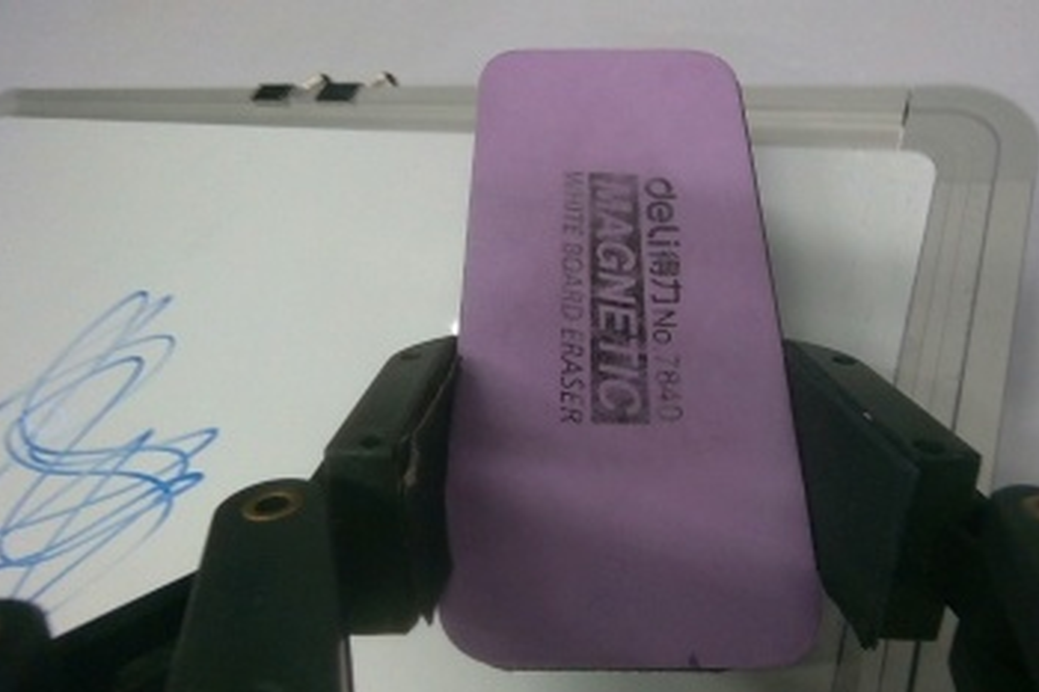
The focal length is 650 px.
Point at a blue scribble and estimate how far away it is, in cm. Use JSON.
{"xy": [75, 497], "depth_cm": 18.4}
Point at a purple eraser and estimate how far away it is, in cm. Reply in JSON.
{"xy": [630, 550], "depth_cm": 8.0}
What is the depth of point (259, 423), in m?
0.173
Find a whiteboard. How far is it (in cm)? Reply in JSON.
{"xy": [191, 271], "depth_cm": 21.2}
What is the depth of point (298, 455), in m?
0.163
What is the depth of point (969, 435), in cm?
11.2
